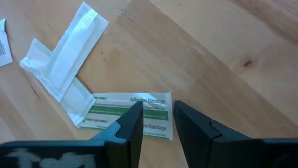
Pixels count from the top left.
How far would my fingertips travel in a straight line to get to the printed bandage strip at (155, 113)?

About 9 millimetres

